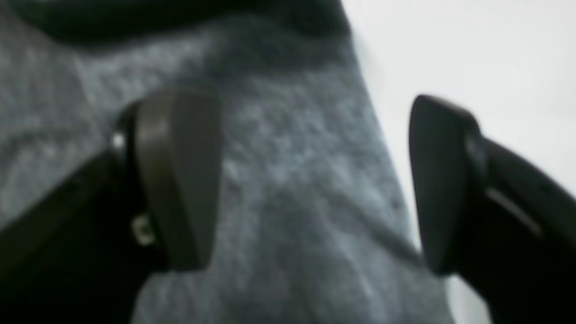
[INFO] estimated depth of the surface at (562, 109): 151 mm
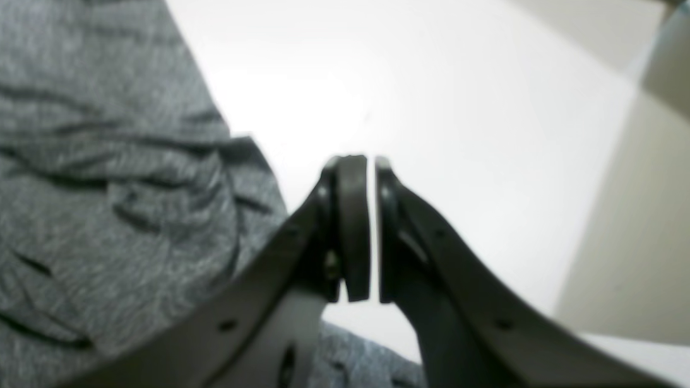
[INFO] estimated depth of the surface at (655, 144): 309 mm
